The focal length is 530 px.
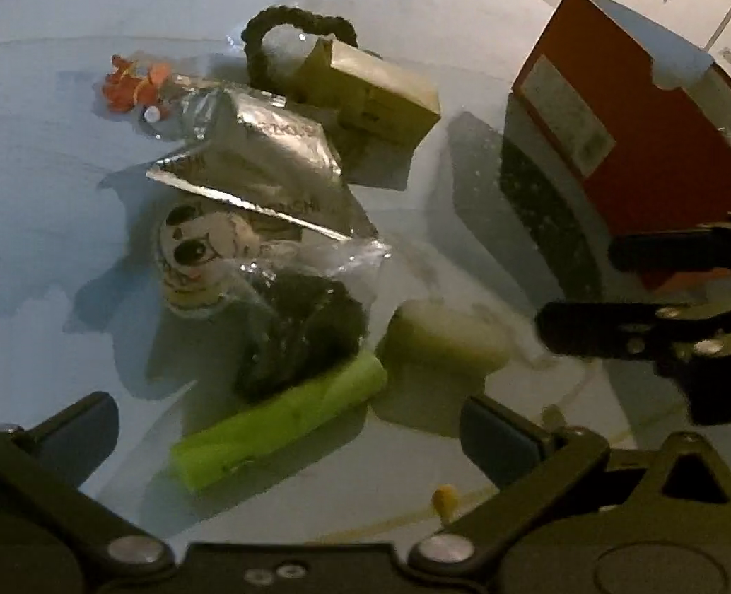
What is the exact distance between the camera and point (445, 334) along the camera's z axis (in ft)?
0.66

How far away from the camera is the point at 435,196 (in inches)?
10.84

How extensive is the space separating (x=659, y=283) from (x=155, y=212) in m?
0.29

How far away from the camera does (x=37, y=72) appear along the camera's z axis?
0.22 m

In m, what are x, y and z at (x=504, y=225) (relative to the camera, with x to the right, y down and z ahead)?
(0.078, -0.038, 0.284)

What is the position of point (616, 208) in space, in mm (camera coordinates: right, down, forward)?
(169, -56, 321)

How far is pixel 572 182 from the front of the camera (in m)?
0.34

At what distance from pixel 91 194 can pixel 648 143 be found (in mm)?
316

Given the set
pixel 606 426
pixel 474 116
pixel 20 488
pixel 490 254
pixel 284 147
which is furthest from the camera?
pixel 474 116

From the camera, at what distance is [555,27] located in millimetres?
334

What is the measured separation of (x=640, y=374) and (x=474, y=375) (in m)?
0.12

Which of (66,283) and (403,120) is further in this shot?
(403,120)

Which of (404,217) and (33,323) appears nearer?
(33,323)

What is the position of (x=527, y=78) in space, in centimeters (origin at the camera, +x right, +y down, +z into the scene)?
(13.0, -16.5, 37.0)

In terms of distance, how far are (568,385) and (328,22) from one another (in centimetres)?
22.5

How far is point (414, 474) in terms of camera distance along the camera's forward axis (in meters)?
0.18

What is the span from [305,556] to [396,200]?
218 millimetres

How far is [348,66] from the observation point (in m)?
0.25

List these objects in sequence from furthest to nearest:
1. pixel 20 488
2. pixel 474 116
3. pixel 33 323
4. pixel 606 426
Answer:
pixel 474 116 > pixel 606 426 > pixel 33 323 > pixel 20 488

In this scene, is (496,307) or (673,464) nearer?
(673,464)

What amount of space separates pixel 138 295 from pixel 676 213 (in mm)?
298

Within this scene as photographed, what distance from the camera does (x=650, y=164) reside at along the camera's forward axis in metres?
0.29

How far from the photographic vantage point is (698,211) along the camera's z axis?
0.27m
